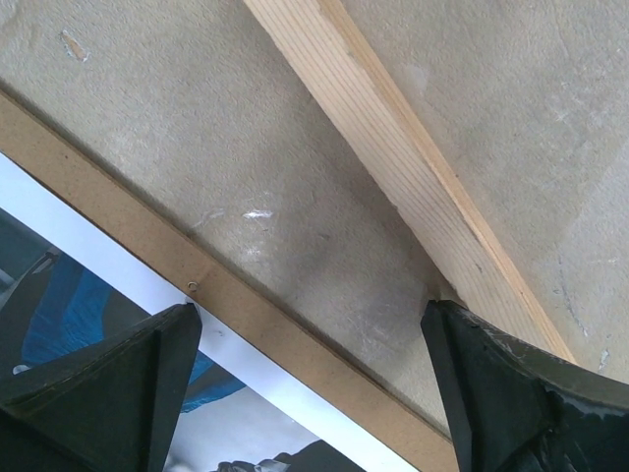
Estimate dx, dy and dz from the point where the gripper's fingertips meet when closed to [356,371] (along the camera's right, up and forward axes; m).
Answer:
(0.016, -0.026, 0.013)

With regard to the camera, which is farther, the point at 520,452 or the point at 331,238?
the point at 331,238

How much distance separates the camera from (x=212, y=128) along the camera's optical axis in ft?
0.438

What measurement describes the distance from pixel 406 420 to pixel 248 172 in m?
0.115

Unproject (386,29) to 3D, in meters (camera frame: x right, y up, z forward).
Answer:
(0.021, 0.059, 0.120)

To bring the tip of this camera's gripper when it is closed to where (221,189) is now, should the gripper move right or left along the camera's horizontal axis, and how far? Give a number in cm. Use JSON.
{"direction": "left", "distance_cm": 3.0}

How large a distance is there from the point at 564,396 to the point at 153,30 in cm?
13.5

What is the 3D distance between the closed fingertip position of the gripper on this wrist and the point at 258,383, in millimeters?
41

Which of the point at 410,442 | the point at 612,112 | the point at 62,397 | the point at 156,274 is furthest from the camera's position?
the point at 410,442

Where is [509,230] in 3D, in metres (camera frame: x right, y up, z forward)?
(0.066, 0.002, 0.139)

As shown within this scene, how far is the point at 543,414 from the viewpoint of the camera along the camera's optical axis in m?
0.069

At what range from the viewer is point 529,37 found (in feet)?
0.386

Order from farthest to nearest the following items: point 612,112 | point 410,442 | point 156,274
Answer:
point 410,442, point 156,274, point 612,112

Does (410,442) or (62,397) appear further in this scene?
(410,442)

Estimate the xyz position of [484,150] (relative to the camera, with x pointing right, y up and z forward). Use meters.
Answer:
(0.053, 0.027, 0.130)

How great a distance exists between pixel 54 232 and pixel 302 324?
90 mm

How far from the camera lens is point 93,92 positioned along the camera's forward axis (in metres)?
0.132

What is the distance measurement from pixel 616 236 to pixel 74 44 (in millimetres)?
182

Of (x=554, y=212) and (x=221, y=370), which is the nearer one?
(x=554, y=212)

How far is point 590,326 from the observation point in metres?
0.150

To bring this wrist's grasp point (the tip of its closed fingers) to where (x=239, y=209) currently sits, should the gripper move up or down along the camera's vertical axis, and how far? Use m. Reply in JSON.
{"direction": "up", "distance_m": 0.035}

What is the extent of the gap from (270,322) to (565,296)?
0.351ft

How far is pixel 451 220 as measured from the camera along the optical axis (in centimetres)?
11.8

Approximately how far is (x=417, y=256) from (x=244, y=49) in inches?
3.36

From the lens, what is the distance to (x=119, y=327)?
15.8 cm

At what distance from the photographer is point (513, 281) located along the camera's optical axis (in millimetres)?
133

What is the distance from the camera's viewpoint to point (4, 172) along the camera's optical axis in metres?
0.139
